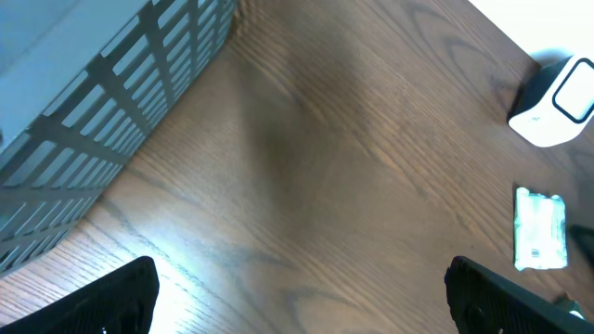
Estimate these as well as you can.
Input: Forward gap along the gripper's axis between gripper tips and the grey slatted basket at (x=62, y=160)?
A. 5.3 centimeters B. 9.3 centimeters C. 16.5 centimeters D. 3.0 centimeters
Output: B. 9.3 centimeters
Input: Left/right offset of the grey slatted basket with respect to the end effector?
A. 14.3 centimeters to the left B. 14.3 centimeters to the right
Output: A. 14.3 centimeters to the left
